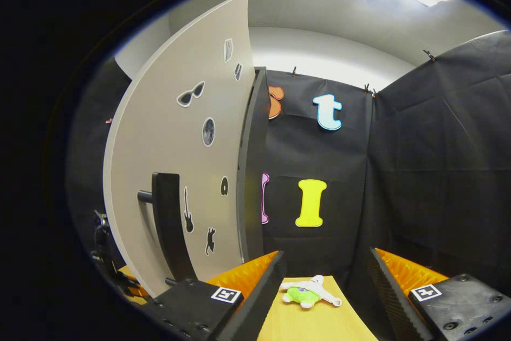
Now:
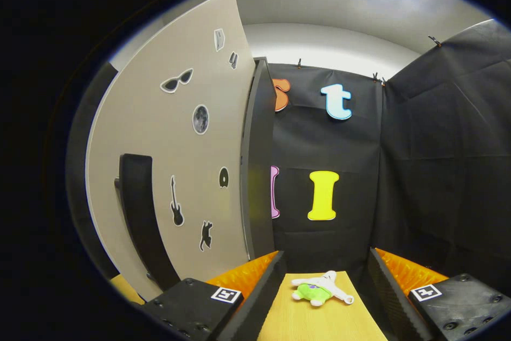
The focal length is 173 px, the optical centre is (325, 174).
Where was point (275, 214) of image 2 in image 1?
[264, 220]
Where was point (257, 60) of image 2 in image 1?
[257, 70]
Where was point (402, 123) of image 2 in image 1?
[390, 135]
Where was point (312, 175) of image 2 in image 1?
[301, 183]
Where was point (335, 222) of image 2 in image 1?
[321, 229]
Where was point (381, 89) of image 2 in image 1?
[371, 100]
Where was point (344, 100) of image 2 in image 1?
[335, 111]
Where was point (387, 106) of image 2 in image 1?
[376, 118]
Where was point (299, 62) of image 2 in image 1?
[294, 70]
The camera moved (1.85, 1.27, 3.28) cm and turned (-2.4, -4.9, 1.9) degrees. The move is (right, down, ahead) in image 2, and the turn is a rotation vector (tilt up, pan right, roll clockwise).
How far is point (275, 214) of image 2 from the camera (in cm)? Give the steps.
Same point in image 1: (264, 220)
Lens distortion: too large to triangulate
Depth by eye ≈ 86.4 cm
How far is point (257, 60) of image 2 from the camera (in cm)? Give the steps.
Same point in image 1: (257, 70)
Lens distortion: too large to triangulate
Depth by eye ≈ 36.9 cm
